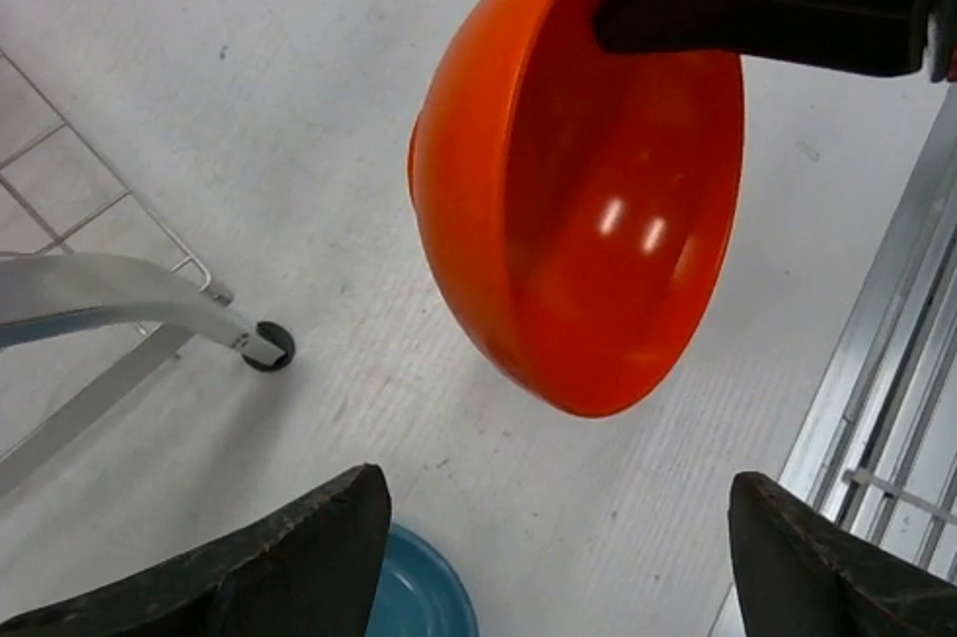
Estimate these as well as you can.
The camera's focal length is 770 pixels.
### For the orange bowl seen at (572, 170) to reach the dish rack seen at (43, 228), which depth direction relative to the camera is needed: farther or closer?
Farther

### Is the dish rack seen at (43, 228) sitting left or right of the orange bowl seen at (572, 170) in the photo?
Left

